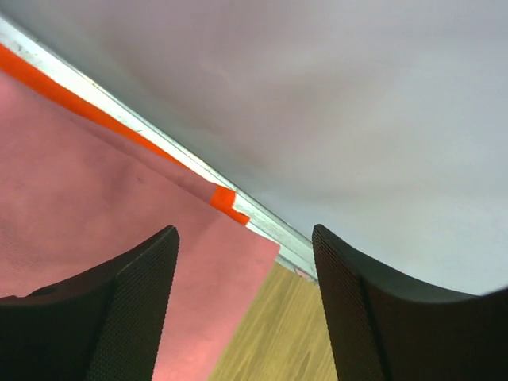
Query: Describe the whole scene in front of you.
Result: Two dark gripper fingers reach in from the bottom of the view, over a pinkish-red cloth and a patch of wood-look surface. A pale strip runs diagonally across the picture, with bright orange beside part of it. Beyond the strip is a large, plain grey surface.
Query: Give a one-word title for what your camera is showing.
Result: Cloth
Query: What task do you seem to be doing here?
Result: I seem to be handling or getting ready to grasp a reddish cloth, though the photo alone doesn't make the task certain.
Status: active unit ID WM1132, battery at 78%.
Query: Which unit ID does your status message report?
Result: The status message reports unit ID WM1132.
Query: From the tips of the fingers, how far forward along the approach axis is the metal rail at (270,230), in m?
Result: 0.077
